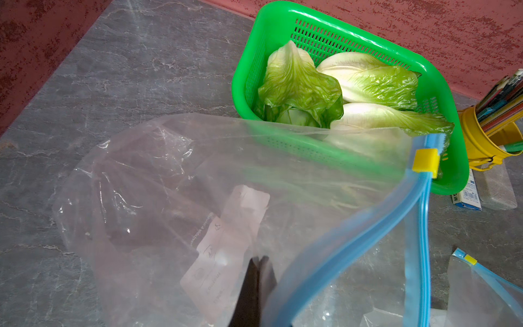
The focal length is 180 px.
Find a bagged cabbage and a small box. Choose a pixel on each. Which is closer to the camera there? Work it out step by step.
Bagged cabbage: at (300, 94), depth ≈ 24.7 cm
Small box: at (465, 199), depth ≈ 36.5 cm
Depths: 24.7 < 36.5
Closer: bagged cabbage
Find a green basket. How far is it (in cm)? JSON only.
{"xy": [325, 36], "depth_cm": 35.5}
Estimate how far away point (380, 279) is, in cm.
29.1
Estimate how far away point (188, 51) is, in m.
0.370
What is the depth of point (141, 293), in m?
0.224
